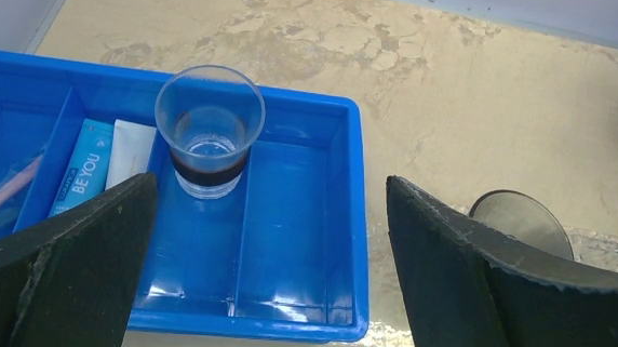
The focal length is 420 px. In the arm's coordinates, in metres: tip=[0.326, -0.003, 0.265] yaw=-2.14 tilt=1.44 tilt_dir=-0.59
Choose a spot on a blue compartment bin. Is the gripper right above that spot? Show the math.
Blue compartment bin: at (263, 262)
Spot straight below the gripper: (237, 308)
Offset right in the picture ≈ 0.021 m
Offset up in the picture ≈ 0.040 m
Picture right, in the arm's axes = (cos(yaw), sin(yaw)) = (cos(-2.14), sin(-2.14)) = (-0.539, -0.842)
Picture up, in the arm's axes = (-sin(yaw), cos(yaw)) = (0.842, -0.539)
Move = offset right * picture right + offset up * picture up = 0.021 * (-0.539, -0.842) + 0.040 * (0.842, -0.539) = (0.022, -0.039) m
Goal = tip + move = (0.326, -0.003) + (0.022, -0.039) = (0.348, -0.042) m
Length of the move = sqrt(0.022^2 + (-0.039)^2) = 0.045 m
Lined up (within 0.02 m)? 0.045 >= 0.02, so no
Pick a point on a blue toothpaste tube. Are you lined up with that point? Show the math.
Blue toothpaste tube: at (83, 183)
Spot straight below the gripper: (237, 308)
Offset right in the picture ≈ -0.138 m
Offset up in the picture ≈ 0.092 m
Picture right, in the arm's axes = (cos(yaw), sin(yaw)) = (cos(-2.14), sin(-2.14)) = (-0.539, -0.842)
Picture up, in the arm's axes = (-sin(yaw), cos(yaw)) = (0.842, -0.539)
Move = offset right * picture right + offset up * picture up = -0.138 * (-0.539, -0.842) + 0.092 * (0.842, -0.539) = (0.152, 0.067) m
Goal = tip + move = (0.326, -0.003) + (0.152, 0.067) = (0.478, 0.064) m
Length of the move = sqrt(0.152^2 + 0.067^2) = 0.166 m
Lined up (within 0.02 m)? 0.166 >= 0.02, so no
